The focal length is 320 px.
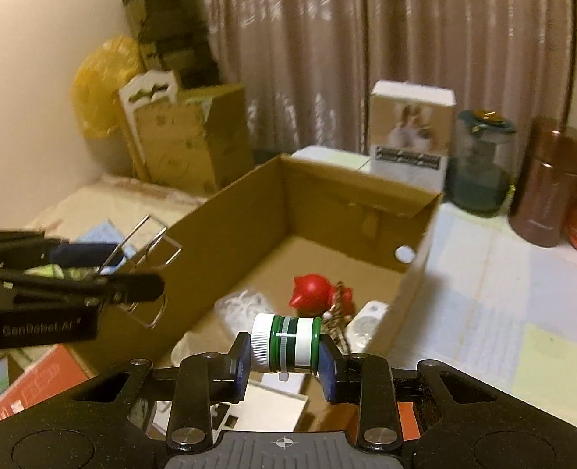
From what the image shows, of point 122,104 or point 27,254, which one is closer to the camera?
point 27,254

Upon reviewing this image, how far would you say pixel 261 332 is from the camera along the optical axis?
13.0cm

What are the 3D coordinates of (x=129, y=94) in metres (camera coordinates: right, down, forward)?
(-0.681, -0.620, 1.215)

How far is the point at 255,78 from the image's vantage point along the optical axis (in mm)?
1671

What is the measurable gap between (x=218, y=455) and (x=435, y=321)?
352 mm

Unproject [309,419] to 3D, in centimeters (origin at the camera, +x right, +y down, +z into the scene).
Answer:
(1.9, 16.4, 26.0)

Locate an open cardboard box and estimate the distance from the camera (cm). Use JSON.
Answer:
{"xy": [241, 218], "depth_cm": 39.3}

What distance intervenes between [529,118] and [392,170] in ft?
3.480

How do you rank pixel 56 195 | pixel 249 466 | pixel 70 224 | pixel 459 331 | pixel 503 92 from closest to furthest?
pixel 249 466, pixel 459 331, pixel 503 92, pixel 70 224, pixel 56 195

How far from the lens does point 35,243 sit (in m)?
0.171

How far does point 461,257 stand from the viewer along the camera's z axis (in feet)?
1.387

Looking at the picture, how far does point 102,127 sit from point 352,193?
4.520ft

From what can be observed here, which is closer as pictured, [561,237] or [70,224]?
[561,237]

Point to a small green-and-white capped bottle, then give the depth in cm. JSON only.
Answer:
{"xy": [287, 343], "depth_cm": 12.7}

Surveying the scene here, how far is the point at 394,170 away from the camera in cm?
53.3

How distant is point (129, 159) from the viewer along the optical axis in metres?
1.629

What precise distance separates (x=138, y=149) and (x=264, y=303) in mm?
1214

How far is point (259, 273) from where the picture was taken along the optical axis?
42.9cm

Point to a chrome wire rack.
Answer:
(153, 249)

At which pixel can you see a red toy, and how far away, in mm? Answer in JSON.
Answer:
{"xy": [311, 295], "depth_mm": 342}

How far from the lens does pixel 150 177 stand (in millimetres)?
1365
